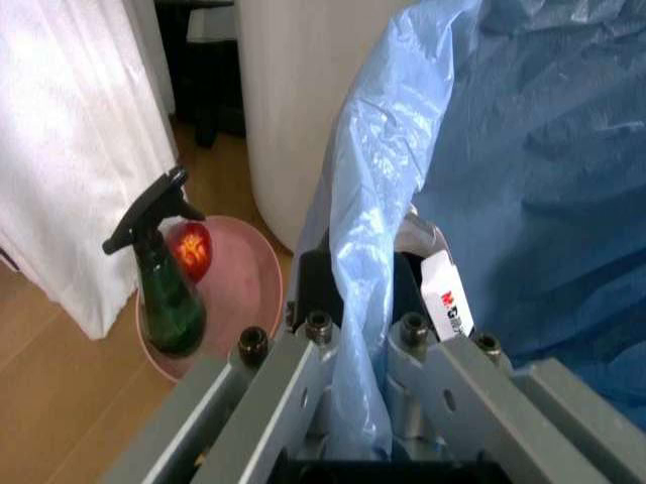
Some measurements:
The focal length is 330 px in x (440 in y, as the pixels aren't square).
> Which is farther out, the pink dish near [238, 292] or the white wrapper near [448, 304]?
The pink dish, it's more distant.
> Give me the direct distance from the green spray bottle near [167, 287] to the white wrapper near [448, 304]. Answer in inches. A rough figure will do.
It's about 13 in.
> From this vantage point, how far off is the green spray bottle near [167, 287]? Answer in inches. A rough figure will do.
15 in or so.
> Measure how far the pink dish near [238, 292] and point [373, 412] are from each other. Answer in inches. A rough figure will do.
Somewhere around 17 in.
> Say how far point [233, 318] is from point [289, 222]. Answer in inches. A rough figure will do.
Roughly 5 in in a straight line.
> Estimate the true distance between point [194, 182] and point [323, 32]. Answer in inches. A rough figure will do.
roughly 15 in
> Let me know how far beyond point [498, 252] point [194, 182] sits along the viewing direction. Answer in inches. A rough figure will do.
14 in, approximately.
